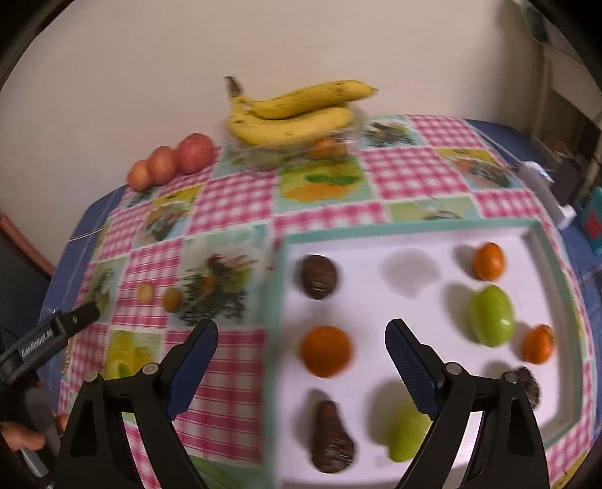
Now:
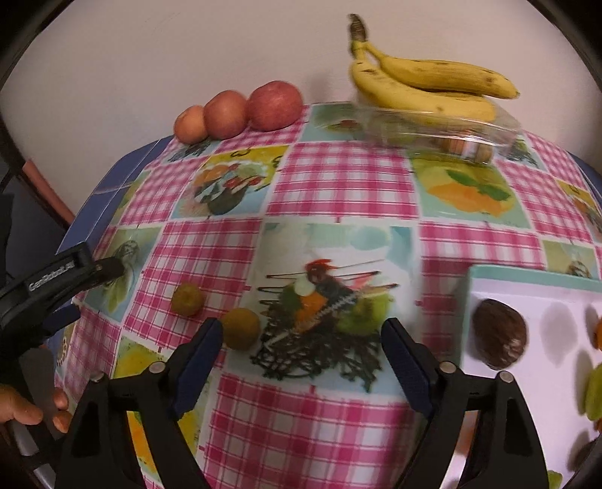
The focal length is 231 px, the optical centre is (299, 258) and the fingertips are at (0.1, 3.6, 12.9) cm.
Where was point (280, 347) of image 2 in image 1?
[194, 307]
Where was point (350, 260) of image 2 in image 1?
[230, 251]
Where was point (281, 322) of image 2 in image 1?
[195, 294]
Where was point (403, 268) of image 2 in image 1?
[260, 249]
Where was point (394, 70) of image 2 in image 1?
[261, 112]
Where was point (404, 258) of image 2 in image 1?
[261, 243]
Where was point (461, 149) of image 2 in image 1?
[321, 155]
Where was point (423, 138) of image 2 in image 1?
[291, 156]
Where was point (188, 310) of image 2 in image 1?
[148, 300]
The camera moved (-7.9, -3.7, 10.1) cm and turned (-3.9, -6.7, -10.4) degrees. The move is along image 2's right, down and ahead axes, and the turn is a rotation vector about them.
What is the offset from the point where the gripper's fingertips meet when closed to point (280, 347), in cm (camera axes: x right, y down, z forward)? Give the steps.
Match in image 1: (194, 307)
Lens distortion: small
With the camera's turn undone = (194, 307) rotated by (3.9, 6.7, 10.4) degrees = (221, 273)
Shift in y = 273 - 347 = -74 px
Pixels from centre = 273 - 258 = 15 px
Depth = (focal length · move down - pixels from centre · move ahead) / shift = (231 · (-3.7) - 15 · 10.1) / (-74) = (-854.7 - 151.5) / (-74) = -1006.2 / (-74) = 13.6 cm
Right of the camera ≈ -1.2 cm
Down from the camera ≈ 5.5 cm
From the fingertips = (right, down, depth) - fingertips = (-1.2, 5.5, 13.6) - (0.1, 3.6, 12.9) = (-1.3, 1.9, 0.7) cm
Would the fingertips close on that exact spot? no
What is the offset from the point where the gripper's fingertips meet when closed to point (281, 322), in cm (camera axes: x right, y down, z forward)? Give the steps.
Match in image 1: (195, 294)
Lens distortion: small
With the camera's turn undone = (195, 294) rotated by (3.9, 6.7, 10.4) degrees = (223, 261)
Shift in y = 261 - 322 = -61 px
Pixels from centre = 261 - 258 = 3 px
Depth = (focal length · move down - pixels from centre · move ahead) / shift = (231 · (-3.7) - 3 · 10.1) / (-61) = (-854.7 - 30.3) / (-61) = -885 / (-61) = 14.5 cm
Right of the camera = (x - centre x) · depth / focal length = (281 - 299) · 14.5 / 231 = -1.1 cm
Down from the camera = (y - centre y) · depth / focal length = (322 - 258) · 14.5 / 231 = 4.0 cm
From the fingertips = (right, down, depth) - fingertips = (-1.1, 4.0, 14.5) - (0.1, 3.6, 12.9) = (-1.2, 0.4, 1.6) cm
Would the fingertips close on that exact spot? maybe
